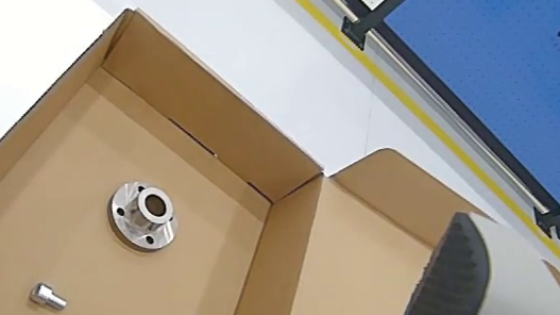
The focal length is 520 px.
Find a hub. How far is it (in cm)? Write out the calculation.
Position in the image: (142, 214)
Edges: (142, 183), (142, 251)
Size in pixels = 251 - 183 = 68 px
Physical size: about 4.7 cm
Distance = focal length * physical size / size in pixels = 520 * 4.7 / 68 = 35.9 cm
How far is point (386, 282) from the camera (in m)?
0.383
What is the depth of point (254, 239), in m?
0.425
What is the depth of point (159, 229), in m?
0.366
